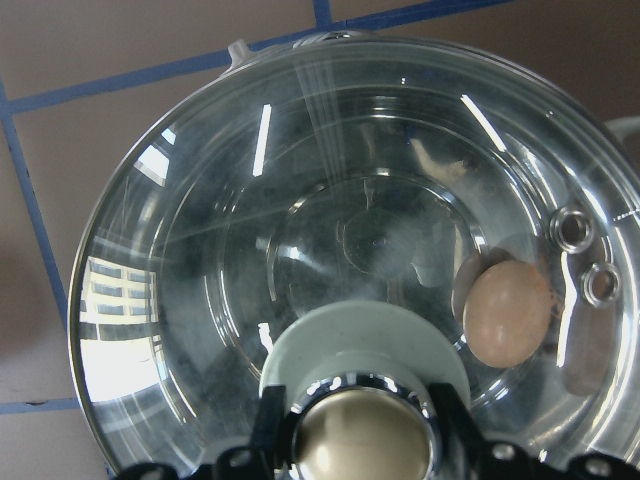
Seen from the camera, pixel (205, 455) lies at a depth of 23.2 centimeters.
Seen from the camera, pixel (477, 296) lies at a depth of 24.8 centimeters.
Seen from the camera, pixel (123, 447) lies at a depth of 20.7 centimeters.
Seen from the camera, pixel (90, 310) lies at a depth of 19.8 centimeters.
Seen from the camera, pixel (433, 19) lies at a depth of 28.6 centimeters.
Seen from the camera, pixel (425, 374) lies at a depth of 15.2 centimeters.
